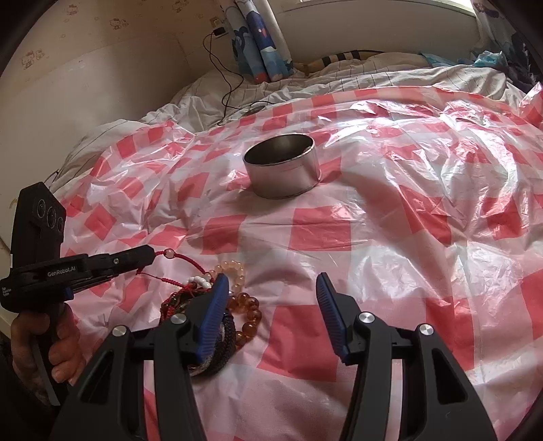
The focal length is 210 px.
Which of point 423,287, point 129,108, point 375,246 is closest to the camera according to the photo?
point 423,287

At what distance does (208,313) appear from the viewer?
0.081 m

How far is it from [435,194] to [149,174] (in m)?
0.540

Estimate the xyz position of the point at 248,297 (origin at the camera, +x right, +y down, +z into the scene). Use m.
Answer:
(-0.021, 0.060, 0.172)

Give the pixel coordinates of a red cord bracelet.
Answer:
(191, 262)

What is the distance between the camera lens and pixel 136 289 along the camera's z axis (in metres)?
0.211

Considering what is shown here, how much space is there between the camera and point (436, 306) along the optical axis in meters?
0.097

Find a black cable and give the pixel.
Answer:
(227, 84)

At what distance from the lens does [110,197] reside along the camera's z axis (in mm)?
328

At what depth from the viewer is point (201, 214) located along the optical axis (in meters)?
0.287

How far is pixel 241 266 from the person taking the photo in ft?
0.654

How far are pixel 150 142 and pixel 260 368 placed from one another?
0.605 meters

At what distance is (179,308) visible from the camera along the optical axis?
0.144 m

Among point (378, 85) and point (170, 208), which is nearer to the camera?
point (170, 208)

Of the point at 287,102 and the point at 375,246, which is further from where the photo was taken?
the point at 287,102

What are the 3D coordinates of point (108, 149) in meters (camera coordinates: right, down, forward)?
(-0.406, -0.193, 0.369)

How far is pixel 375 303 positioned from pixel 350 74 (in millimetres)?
818

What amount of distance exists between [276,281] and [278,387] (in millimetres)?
90

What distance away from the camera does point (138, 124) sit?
467 millimetres
